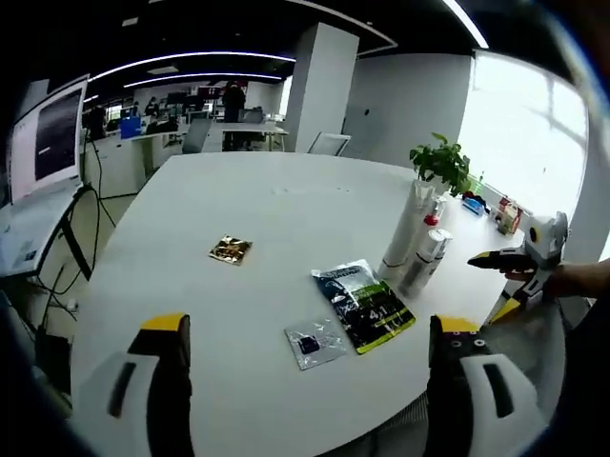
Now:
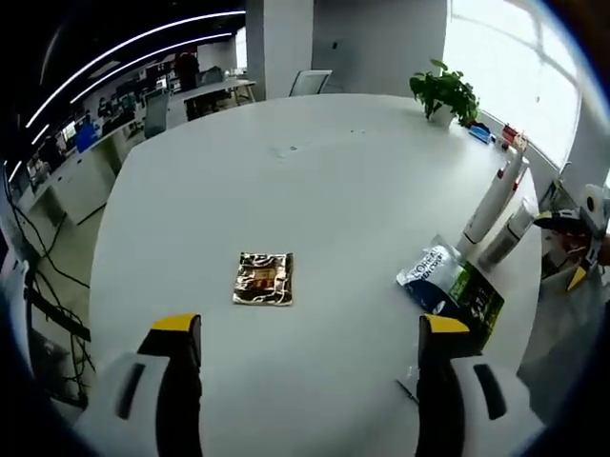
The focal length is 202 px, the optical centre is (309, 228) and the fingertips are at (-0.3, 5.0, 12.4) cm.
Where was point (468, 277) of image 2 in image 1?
[378, 290]
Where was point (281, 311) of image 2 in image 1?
[232, 267]
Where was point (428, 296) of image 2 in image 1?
[332, 290]
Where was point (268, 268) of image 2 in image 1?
[236, 245]
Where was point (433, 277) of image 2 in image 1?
[341, 279]
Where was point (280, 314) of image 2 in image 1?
[231, 268]
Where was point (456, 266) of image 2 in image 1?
[369, 279]
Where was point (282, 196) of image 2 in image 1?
[264, 215]
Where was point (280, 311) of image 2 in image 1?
[232, 267]
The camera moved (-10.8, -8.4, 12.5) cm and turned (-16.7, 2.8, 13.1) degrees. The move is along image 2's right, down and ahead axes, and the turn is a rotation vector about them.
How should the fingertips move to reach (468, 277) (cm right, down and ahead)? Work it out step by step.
In image 1: (378, 290)
Lens distortion: too large to triangulate
Estimated depth: about 20.6 cm
Right of the camera: about 21.9 cm
Down from the camera: about 6.8 cm
Offset = (right, down, depth) - fingertips = (21.9, 6.8, 20.6) - (-0.3, 5.0, 12.4) = (22.2, 1.8, 8.2) cm
Would the fingertips close on that exact spot? no
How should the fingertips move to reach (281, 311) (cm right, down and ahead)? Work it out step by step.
In image 1: (232, 267)
Lens distortion: small
Corrected for the turn = (232, 267) rotated by (16.7, -2.8, -13.1) degrees = (227, 226)
Parallax in y = 226 - 311 = -85 px
Pixels from centre = 226 - 228 = -2 px
Depth = (focal length * move down - pixels from centre * move ahead) / parallax = (202 * (-8.4) - (-2) * 12.5) / (-85) = (-1696.8 - (-25)) / (-85) = -1671.8 / (-85) = 19.7 cm
Right of the camera: about -2.9 cm
Down from the camera: about 8.8 cm
Offset = (right, down, depth) - fingertips = (-2.9, 8.8, 19.7) - (-0.3, 5.0, 12.4) = (-2.6, 3.8, 7.3) cm
Would the fingertips close on that exact spot? no
